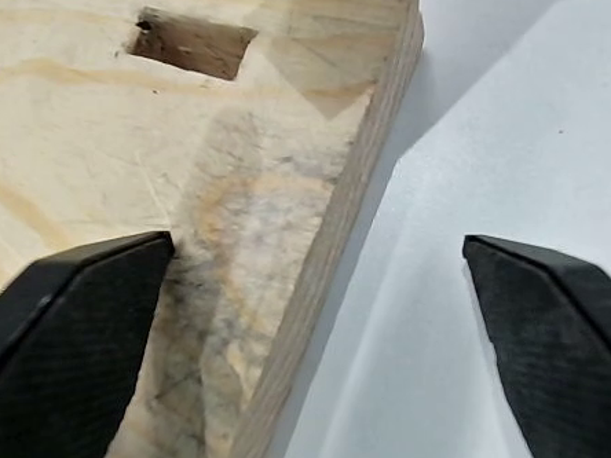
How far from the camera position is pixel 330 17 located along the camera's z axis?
10.8cm

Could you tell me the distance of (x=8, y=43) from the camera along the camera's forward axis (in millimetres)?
132

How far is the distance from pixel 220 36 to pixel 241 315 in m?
0.081

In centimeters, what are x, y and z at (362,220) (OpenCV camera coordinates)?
(1.6, -0.2, 11.4)

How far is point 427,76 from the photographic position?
0.123m

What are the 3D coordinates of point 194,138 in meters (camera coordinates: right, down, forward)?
(-0.029, -0.024, 0.108)

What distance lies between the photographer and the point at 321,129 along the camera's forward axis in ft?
0.326

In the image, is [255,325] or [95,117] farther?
[95,117]

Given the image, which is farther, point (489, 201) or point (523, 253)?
point (489, 201)

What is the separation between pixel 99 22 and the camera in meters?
0.126

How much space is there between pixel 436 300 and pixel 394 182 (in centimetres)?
3.4

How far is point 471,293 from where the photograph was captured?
0.101 meters

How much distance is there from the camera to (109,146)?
114 mm

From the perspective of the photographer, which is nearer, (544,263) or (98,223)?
(544,263)

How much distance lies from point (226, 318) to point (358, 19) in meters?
0.081

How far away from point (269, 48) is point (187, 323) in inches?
2.87

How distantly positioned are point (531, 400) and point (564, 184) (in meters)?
0.059

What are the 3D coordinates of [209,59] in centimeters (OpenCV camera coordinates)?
(-3.0, -5.3, 12.9)

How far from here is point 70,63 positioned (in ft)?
0.407

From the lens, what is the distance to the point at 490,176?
0.110m

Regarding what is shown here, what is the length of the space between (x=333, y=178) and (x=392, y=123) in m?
0.037
